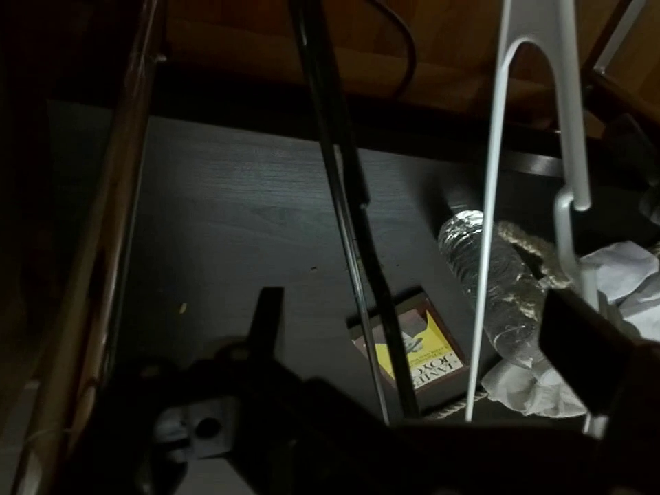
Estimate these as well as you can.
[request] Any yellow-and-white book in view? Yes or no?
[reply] yes
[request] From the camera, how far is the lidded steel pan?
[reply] not in this picture
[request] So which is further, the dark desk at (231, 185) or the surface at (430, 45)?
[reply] the surface at (430, 45)
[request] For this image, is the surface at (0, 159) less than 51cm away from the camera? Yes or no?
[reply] no
